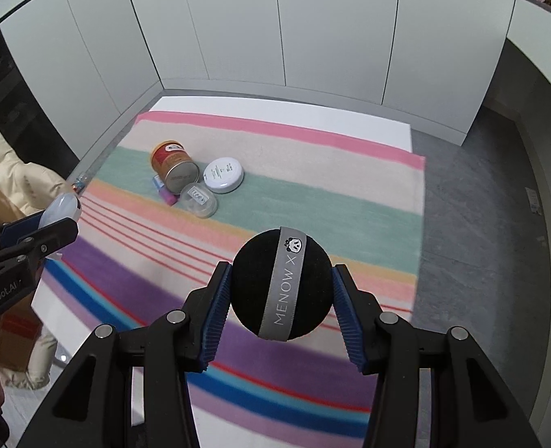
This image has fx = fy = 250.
The image puts point (x=276, y=39) at a depth of 0.875 m.
The image puts point (x=207, y=295) at a depth of 0.092 m.
The image puts point (x=371, y=305) at a depth of 0.086 m.
